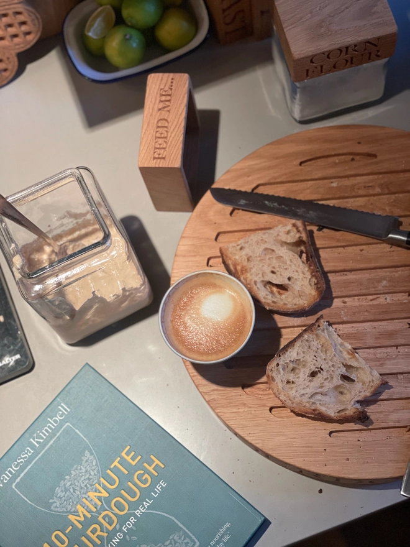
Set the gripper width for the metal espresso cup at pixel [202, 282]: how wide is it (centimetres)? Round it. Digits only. 8
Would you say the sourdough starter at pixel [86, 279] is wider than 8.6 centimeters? yes
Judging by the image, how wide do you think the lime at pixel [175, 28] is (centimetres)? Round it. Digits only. 4
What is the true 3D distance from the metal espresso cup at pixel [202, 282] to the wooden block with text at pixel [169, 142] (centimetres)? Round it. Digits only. 14
